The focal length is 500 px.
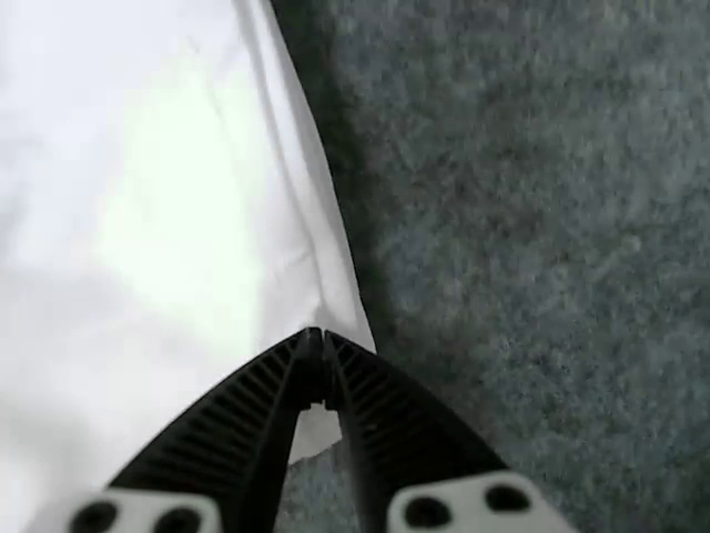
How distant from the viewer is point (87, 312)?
0.490 ft

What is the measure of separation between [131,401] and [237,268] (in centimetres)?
5.1

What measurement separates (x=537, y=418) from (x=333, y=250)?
0.306 feet

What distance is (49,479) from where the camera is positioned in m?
0.148

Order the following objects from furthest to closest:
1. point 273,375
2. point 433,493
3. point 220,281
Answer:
point 220,281
point 273,375
point 433,493

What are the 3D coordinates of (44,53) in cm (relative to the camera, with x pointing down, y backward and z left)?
(-5.7, -13.9, 8.2)

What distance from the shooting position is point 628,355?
17.2 centimetres

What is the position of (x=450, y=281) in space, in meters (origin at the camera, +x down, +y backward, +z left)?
(0.007, -0.163, -0.035)

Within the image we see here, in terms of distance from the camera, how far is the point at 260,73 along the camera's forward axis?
0.141 meters

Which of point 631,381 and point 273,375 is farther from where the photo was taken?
point 631,381

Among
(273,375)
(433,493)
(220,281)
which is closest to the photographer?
(433,493)

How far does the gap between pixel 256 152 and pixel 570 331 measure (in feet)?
0.384

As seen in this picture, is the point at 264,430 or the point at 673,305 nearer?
the point at 264,430

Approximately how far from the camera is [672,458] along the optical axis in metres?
0.178

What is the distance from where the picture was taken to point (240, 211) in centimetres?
14.6

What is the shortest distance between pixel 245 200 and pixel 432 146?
5.9 cm

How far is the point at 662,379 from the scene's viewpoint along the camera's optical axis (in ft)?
0.571

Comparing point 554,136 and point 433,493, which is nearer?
point 433,493

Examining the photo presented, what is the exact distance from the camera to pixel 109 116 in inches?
5.63

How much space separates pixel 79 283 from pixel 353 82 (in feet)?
0.329

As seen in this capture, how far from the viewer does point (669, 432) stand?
0.580 ft

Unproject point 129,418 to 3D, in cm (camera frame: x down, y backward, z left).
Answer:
(4.6, -15.0, 6.3)

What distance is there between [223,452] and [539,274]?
119 millimetres
